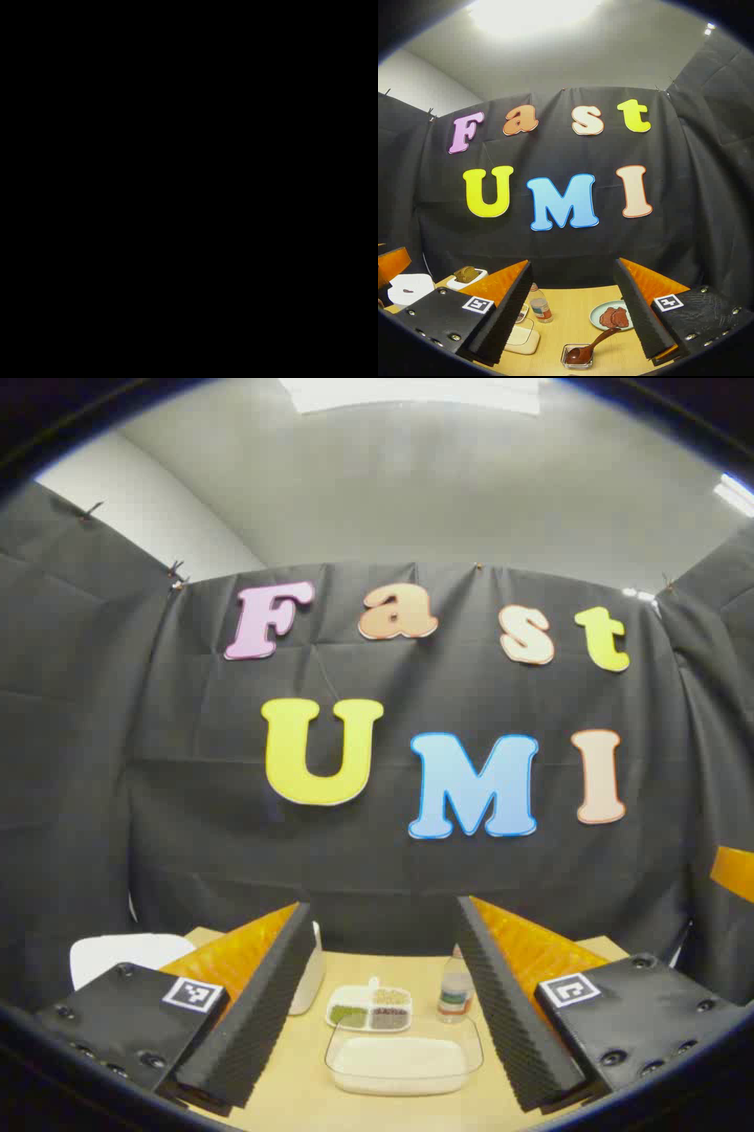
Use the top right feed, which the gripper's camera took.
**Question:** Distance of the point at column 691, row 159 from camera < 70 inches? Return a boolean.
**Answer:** true

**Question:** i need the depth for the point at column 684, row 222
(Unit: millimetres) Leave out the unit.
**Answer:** 728

